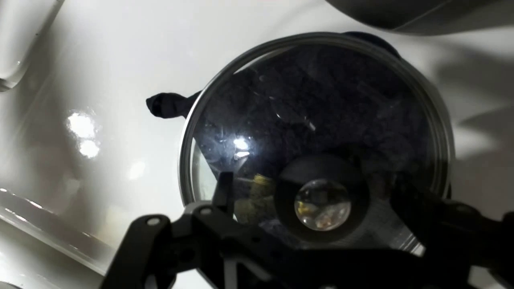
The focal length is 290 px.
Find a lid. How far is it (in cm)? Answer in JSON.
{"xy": [315, 119], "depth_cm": 20.0}
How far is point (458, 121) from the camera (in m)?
0.223
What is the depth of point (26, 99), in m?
0.222
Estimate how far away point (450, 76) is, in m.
0.219
